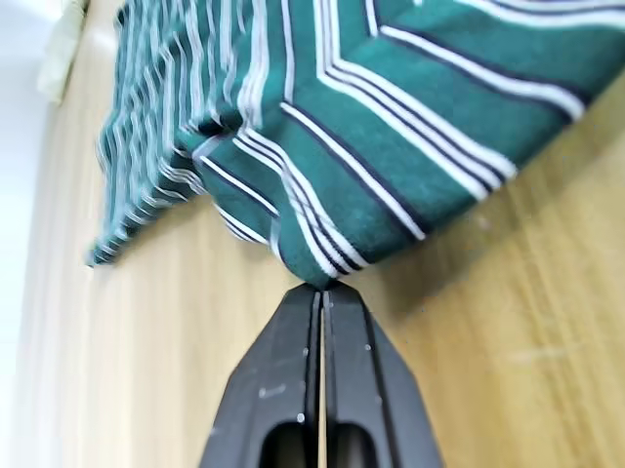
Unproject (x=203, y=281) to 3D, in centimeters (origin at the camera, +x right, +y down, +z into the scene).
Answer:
(-6.9, 1.7, 18.0)

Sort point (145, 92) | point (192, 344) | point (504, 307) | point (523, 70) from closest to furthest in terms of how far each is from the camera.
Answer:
point (523, 70)
point (504, 307)
point (192, 344)
point (145, 92)

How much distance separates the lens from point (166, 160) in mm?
177

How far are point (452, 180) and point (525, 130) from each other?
0.057 feet

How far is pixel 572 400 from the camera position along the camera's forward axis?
0.246 ft

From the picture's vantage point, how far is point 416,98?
7.5 cm

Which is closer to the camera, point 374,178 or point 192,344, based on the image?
point 374,178

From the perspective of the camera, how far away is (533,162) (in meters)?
0.087

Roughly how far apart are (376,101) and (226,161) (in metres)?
0.072

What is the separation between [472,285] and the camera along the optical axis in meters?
0.091

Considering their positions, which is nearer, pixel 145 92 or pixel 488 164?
pixel 488 164

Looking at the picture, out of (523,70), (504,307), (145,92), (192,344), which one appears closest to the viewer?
(523,70)

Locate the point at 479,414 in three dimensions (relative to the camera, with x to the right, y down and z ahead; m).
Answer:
(0.047, 0.047, 0.086)

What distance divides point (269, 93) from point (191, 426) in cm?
17.8

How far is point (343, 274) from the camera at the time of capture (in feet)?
0.286

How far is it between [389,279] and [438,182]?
0.146 feet

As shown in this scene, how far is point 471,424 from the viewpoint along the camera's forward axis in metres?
0.087

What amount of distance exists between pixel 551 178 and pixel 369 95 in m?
0.057

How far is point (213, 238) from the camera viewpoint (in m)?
0.180

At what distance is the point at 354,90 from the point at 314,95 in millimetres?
15

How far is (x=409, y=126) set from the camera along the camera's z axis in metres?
0.076

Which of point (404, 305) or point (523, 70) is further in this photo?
point (404, 305)

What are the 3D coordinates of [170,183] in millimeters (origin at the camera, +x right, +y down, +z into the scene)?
(-94, -45, 190)
